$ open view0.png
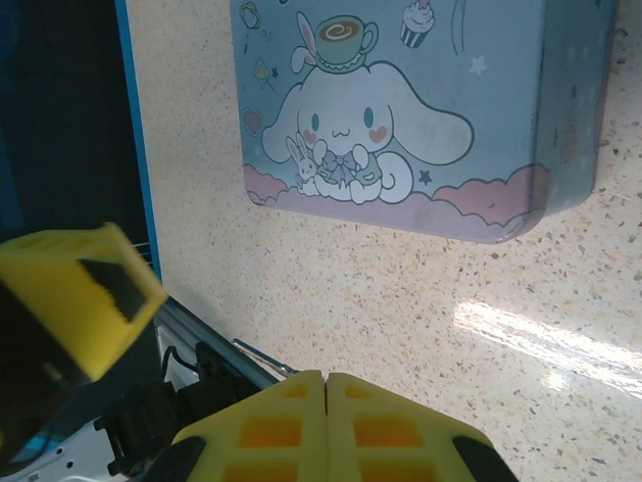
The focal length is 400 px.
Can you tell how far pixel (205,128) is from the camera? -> Approximately 44.4 cm.
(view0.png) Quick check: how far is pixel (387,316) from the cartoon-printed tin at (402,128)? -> Approximately 16.3 cm.
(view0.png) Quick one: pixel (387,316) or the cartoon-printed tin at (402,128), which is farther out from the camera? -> Pixel (387,316).
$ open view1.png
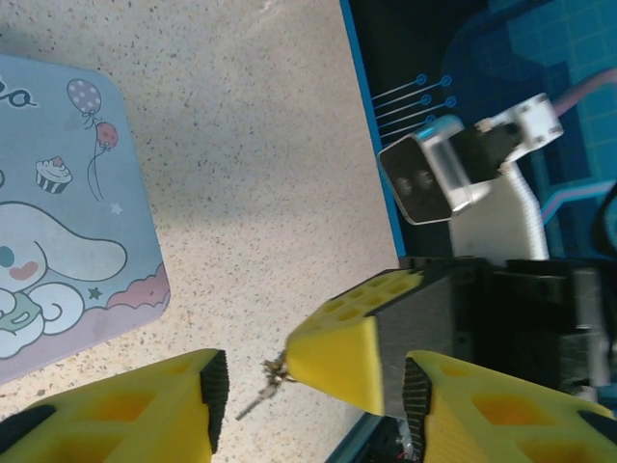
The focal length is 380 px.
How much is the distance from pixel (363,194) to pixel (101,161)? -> Approximately 45.2 cm.
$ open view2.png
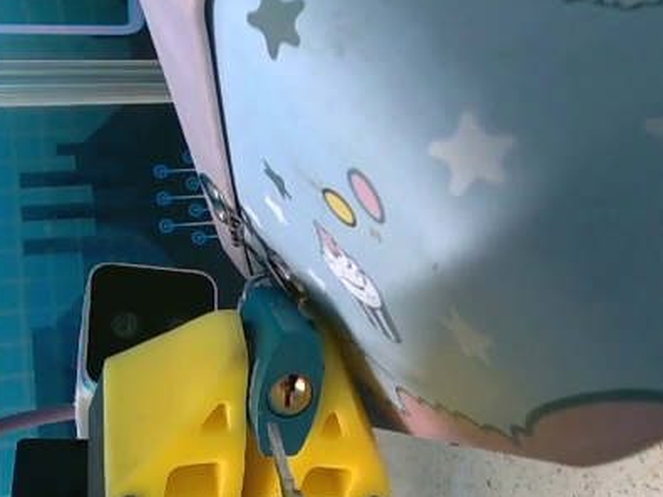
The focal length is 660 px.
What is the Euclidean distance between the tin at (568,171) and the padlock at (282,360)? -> Approximately 6.8 cm.
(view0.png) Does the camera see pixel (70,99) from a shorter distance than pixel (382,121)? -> No.
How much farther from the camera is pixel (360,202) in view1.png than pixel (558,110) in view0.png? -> 44.5 cm.
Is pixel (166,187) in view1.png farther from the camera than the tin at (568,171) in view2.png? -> Yes.
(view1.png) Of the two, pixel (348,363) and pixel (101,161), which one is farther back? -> Pixel (101,161).
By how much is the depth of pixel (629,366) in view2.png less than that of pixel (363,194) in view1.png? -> 53.3 cm.
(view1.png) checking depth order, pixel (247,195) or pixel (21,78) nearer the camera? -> Pixel (21,78).
